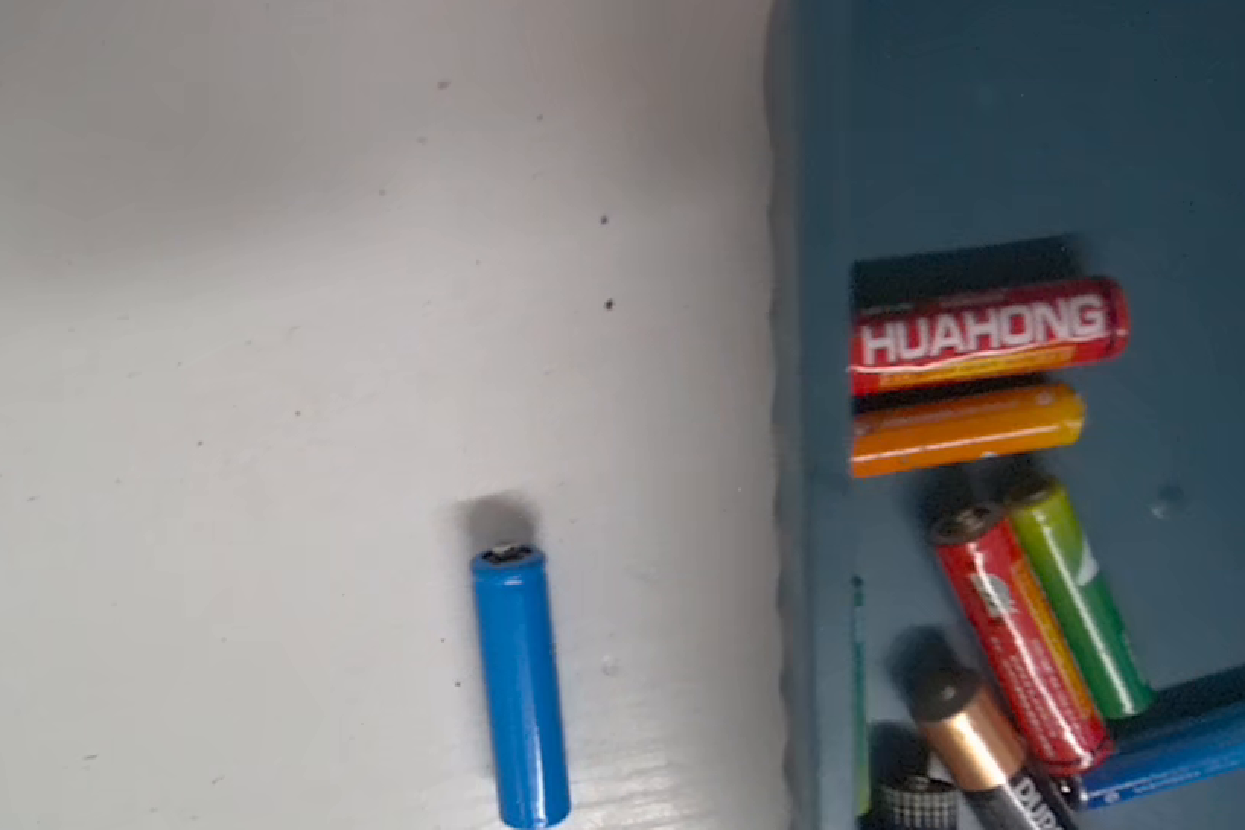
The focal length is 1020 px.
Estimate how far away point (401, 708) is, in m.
0.195
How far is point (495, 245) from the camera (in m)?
0.175
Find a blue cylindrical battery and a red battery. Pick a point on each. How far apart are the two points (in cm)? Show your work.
Blue cylindrical battery: at (510, 568), depth ≈ 17.7 cm
Red battery: at (997, 588), depth ≈ 17.6 cm
Offset across the image ≈ 8.4 cm
Depth offset = 17.7 - 17.6 = 0.1 cm
Total distance = √(offset across the image² + depth offset²) = √(8.4² + 0.1²) = 8.4 cm
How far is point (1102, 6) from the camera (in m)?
0.166
